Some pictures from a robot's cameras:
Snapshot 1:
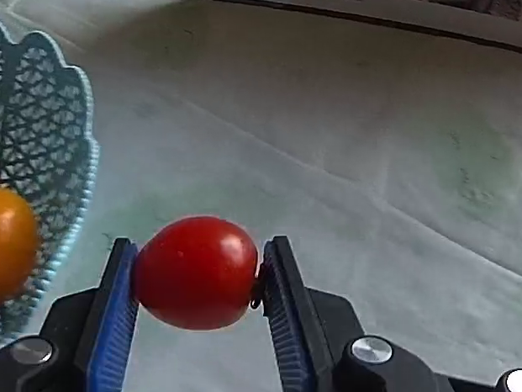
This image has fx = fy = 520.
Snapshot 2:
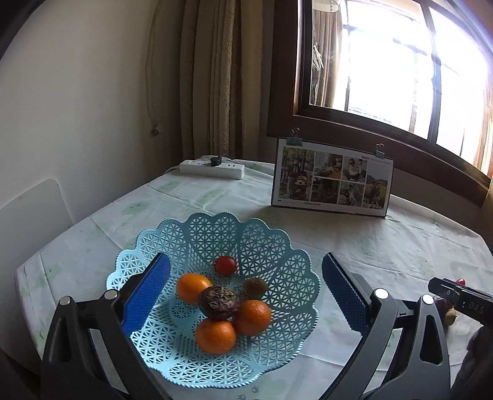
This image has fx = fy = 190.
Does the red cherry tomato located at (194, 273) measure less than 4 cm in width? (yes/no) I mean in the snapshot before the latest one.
Yes
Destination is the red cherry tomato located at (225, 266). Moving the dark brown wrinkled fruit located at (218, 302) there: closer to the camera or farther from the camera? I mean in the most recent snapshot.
Farther
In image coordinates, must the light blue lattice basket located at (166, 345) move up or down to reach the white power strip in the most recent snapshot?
Up
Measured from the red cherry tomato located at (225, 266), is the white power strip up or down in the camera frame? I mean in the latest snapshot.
Up
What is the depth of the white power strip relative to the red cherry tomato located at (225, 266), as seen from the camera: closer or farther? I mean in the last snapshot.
Farther
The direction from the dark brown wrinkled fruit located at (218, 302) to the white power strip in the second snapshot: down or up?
Up
